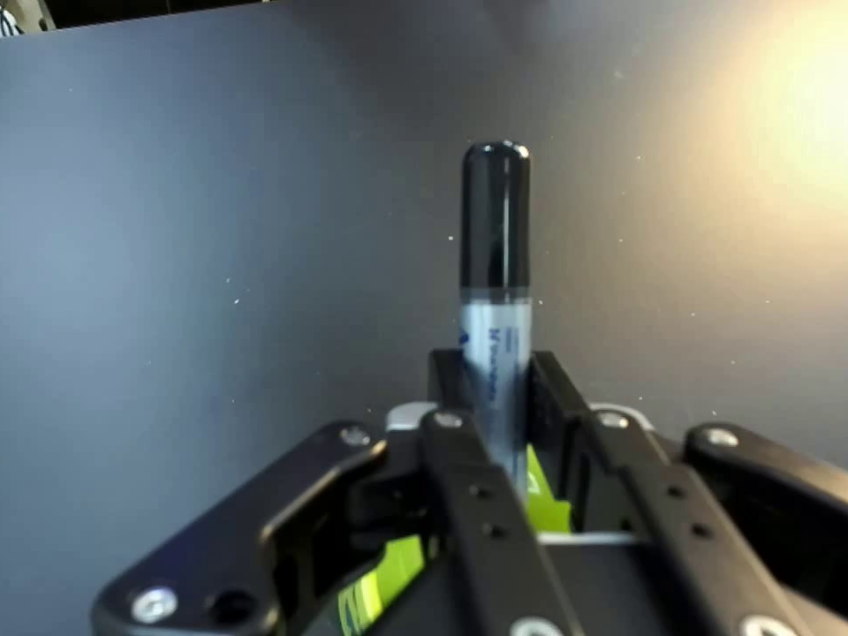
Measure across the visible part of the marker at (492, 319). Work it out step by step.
Actual span ≈ 1.7 cm
Endpoints: (460, 319), (531, 319)
Span in pixels = 531 − 460 = 71 px
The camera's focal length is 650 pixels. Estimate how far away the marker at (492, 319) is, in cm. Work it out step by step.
Distance from the camera = focal length × actual span ÷ span in pixels = 650 × 1.7 ÷ 71 = 15.6 cm
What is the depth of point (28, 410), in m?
0.280
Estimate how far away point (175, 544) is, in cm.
9.2
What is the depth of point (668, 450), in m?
0.123
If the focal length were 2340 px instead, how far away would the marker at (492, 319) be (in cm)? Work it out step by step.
Distance from the camera = focal length × actual span ÷ span in pixels = 2340 × 1.7 ÷ 71 = 56.0 cm
